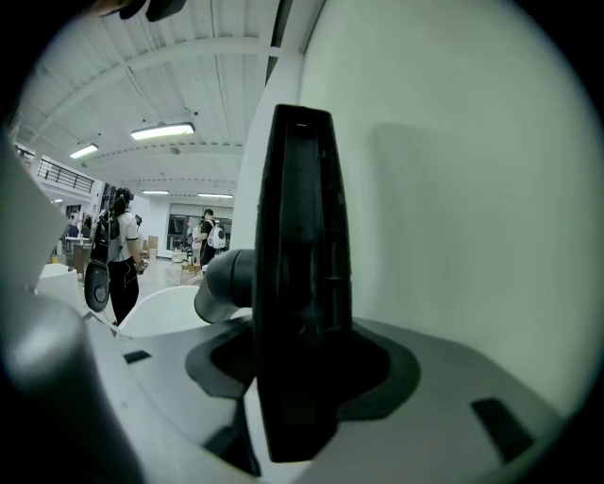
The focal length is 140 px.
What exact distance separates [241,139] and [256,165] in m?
2.396

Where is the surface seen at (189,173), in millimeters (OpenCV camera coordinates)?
(-3271, -2009, 3212)

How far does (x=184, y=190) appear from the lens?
13.447 feet

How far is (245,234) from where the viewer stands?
51.7cm

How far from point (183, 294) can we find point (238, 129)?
2.456m

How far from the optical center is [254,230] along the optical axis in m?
0.525

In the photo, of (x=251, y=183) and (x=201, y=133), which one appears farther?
(x=201, y=133)

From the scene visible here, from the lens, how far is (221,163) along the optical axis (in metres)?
2.869

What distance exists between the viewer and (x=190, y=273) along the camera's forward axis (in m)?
2.945

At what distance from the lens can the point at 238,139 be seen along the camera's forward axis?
2090 mm

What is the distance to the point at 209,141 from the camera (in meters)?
2.050

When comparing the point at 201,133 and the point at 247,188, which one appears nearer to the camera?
the point at 247,188

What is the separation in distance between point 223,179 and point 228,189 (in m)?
0.494

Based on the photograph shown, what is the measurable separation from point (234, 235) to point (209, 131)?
8.736 ft

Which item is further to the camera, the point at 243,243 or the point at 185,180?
the point at 185,180

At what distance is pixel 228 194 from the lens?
430.2 centimetres

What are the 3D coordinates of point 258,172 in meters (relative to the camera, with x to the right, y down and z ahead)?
(-0.181, -0.285, 0.526)

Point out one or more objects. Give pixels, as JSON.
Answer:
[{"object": "nozzle", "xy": [297, 285]}]
